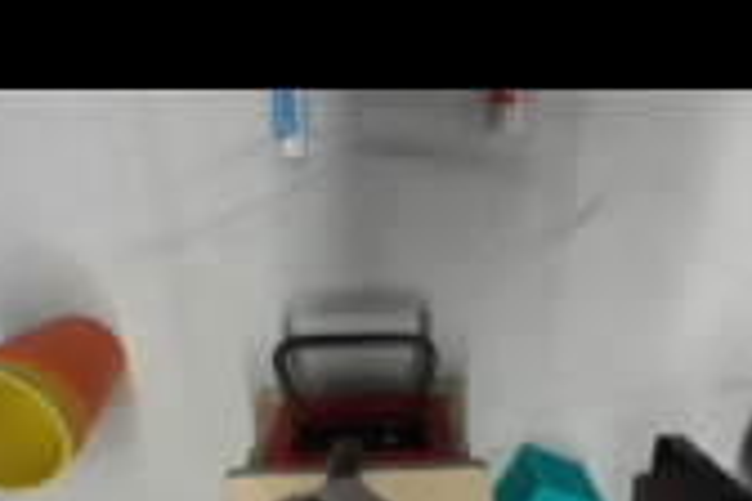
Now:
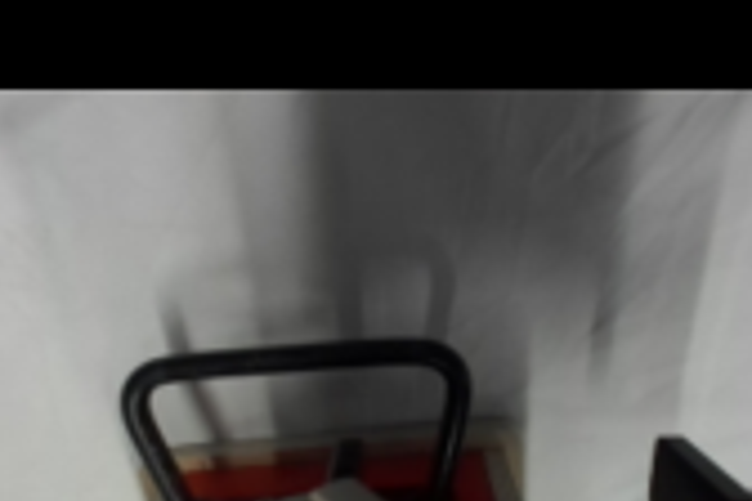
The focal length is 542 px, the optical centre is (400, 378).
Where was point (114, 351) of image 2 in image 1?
[253, 333]
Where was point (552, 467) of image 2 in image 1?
[481, 412]
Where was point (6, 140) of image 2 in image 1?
[222, 229]
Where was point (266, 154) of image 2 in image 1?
[344, 242]
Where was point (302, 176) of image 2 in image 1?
[360, 253]
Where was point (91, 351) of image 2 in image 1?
[241, 332]
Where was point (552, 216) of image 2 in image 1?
[482, 279]
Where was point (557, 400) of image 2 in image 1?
[484, 373]
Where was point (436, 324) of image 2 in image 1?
[421, 329]
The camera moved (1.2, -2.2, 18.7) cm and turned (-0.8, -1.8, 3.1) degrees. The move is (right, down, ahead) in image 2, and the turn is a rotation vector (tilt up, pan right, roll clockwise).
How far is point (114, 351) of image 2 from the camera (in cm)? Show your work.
Same point in image 1: (253, 333)
Lens distortion: small
Without the rotation = (253, 333) rotated by (0.8, 1.8, -3.1) degrees = (269, 333)
Parallax in x = 269 - 114 = 155 px
Pixels from centre = 269 - 400 = -131 px
Depth = (focal length * move right - pixels from centre * move ahead) / parallax = (542 * 1.2 - (-131) * 18.7) / 155 = (650.4 - (-2449.7)) / 155 = 3100.1 / 155 = 20.0 cm
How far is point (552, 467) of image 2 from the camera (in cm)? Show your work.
Same point in image 1: (481, 412)
Lens distortion: small
Without the rotation = (481, 412) rotated by (0.8, 1.8, -3.1) degrees = (500, 400)
Parallax in y = 400 - 467 = -67 px
Pixels from centre = 400 - 378 = 22 px
Depth = (focal length * move down - pixels from centre * move ahead) / parallax = (542 * (-2.2) - 22 * 18.7) / (-67) = (-1192.4 - 411.4) / (-67) = -1603.8 / (-67) = 23.9 cm
